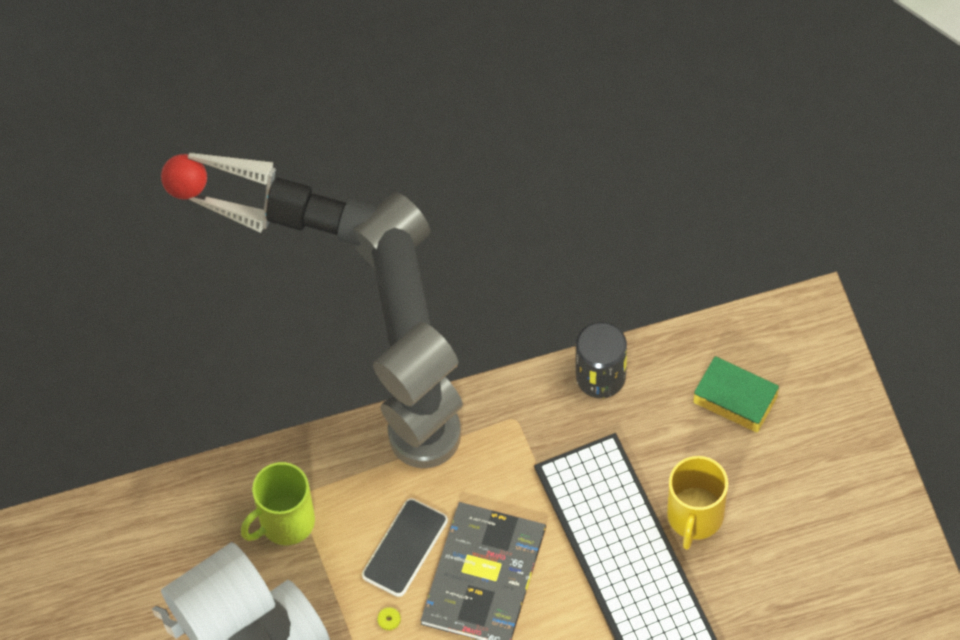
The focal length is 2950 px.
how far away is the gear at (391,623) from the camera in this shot Maybe 13.7 feet.
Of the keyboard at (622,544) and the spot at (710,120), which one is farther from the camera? The spot at (710,120) is more distant.
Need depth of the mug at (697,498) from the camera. Close to 13.9 feet.
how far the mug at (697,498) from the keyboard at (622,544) It's about 0.4 feet.
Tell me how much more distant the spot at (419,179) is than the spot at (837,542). Approximately 3.7 feet.
